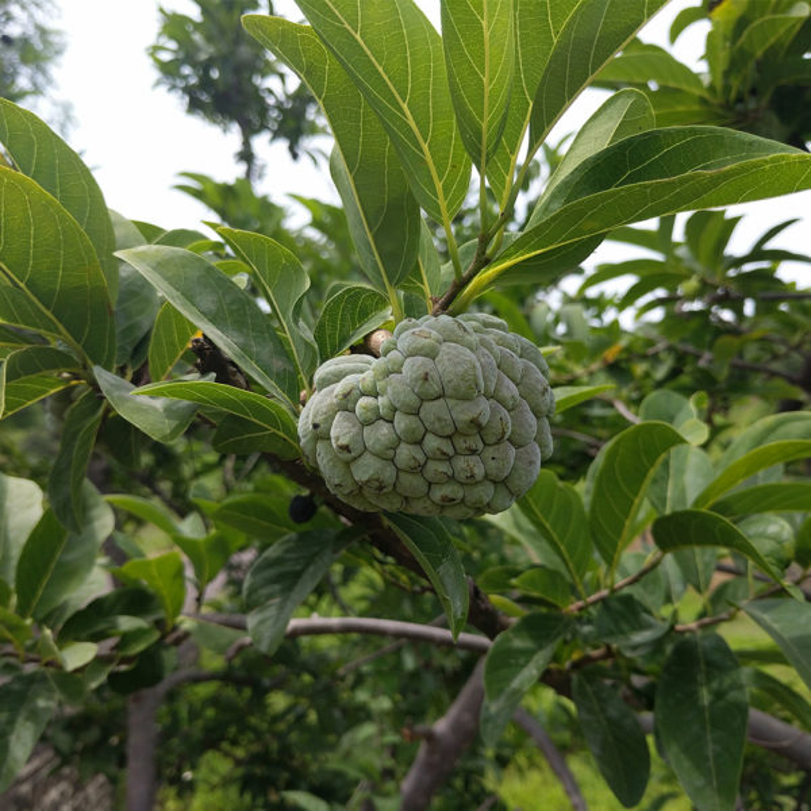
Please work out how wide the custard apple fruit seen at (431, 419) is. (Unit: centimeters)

About 8.9 cm.

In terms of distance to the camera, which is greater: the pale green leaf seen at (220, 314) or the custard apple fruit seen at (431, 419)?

The pale green leaf.

